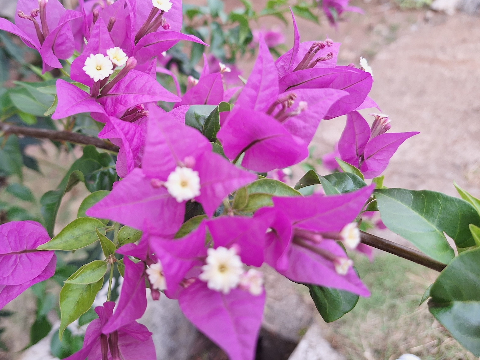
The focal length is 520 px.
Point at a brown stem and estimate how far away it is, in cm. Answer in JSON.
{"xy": [400, 251], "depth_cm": 19.9}
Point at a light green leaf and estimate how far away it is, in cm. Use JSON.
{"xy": [75, 235], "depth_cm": 19.9}
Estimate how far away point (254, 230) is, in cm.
16.4
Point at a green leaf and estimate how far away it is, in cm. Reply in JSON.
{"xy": [77, 173], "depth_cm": 24.4}
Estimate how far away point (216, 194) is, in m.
0.169
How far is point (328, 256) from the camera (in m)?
0.167
